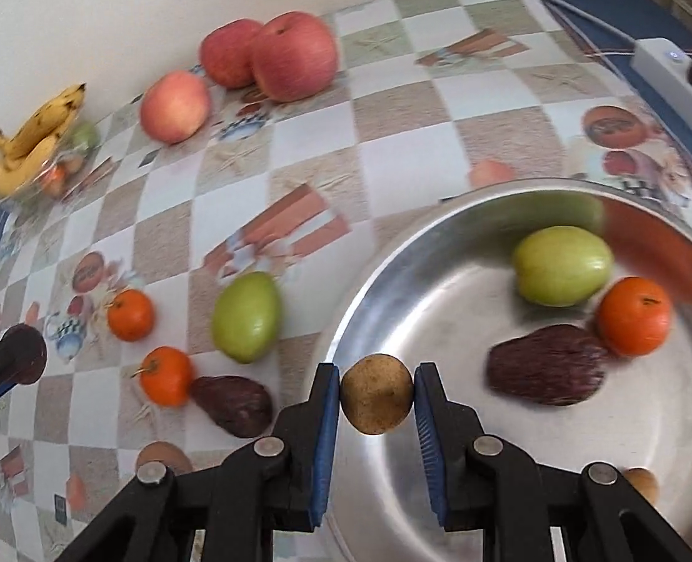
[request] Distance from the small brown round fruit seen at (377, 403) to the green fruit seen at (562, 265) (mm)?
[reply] 103
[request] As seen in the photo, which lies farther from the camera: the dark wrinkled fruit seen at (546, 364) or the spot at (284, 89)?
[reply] spot at (284, 89)
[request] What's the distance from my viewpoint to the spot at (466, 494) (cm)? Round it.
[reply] 7
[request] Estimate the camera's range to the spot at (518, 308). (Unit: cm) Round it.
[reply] 18
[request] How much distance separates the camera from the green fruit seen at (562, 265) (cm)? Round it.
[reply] 15
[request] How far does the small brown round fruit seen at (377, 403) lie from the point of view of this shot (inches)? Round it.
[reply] 4
